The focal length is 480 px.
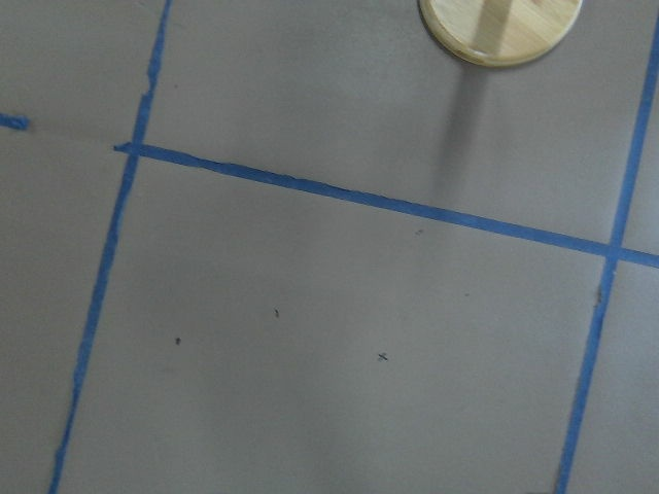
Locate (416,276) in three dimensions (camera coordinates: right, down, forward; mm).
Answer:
(70, 25, 389)

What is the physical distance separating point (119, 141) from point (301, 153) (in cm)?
14.8

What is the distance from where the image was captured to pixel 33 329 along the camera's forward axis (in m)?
0.39

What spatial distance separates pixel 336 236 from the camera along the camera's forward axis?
389mm

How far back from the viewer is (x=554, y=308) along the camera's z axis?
390 millimetres

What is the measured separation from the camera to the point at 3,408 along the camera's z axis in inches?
15.11

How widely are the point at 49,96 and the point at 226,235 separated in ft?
0.60

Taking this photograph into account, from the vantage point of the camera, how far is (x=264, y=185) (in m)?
0.39

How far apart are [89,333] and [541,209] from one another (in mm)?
382

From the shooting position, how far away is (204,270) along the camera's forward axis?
387 mm

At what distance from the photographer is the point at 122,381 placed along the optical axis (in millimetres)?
385

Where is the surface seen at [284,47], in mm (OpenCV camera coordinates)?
(-38, -162, 391)

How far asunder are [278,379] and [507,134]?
0.899ft

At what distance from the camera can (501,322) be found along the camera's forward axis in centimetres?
38.9

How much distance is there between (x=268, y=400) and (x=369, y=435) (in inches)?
3.41

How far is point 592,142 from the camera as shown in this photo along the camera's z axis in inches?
15.44

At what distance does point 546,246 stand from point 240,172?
0.26m

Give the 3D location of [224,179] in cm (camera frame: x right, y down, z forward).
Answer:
(-8.6, -5.4, 38.9)
